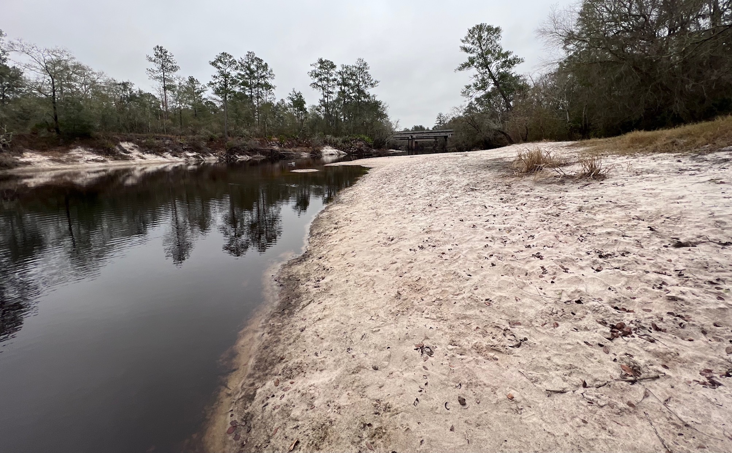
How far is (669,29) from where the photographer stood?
15680mm

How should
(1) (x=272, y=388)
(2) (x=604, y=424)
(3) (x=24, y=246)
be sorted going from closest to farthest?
(2) (x=604, y=424), (1) (x=272, y=388), (3) (x=24, y=246)

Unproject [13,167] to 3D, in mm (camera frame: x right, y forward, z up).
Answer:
(-33218, 28297, 5539)

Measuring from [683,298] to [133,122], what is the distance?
57669 mm

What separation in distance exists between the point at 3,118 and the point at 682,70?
5402 centimetres

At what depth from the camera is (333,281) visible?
590cm

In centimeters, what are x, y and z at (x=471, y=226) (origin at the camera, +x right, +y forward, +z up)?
(232, 662, 1)

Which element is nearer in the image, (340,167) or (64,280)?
(64,280)

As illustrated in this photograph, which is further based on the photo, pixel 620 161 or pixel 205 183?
pixel 205 183

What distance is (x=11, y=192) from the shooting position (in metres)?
17.4

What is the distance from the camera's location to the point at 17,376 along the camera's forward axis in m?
4.13

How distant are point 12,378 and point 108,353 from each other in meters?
1.02

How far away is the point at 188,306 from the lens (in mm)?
5902

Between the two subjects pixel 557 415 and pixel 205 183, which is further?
pixel 205 183

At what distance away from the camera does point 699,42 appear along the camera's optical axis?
1304 cm

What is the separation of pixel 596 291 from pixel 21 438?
6.75 metres

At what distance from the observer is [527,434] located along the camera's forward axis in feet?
7.73

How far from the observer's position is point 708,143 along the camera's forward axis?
8680 millimetres

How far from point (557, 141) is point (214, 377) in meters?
31.2

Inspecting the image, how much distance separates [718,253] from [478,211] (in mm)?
4113

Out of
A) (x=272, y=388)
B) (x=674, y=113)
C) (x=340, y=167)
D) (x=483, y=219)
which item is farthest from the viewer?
(x=340, y=167)

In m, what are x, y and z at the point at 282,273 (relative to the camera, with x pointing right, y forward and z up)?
(-1.98, 7.11, -1.12)

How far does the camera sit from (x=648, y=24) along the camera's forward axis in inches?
627
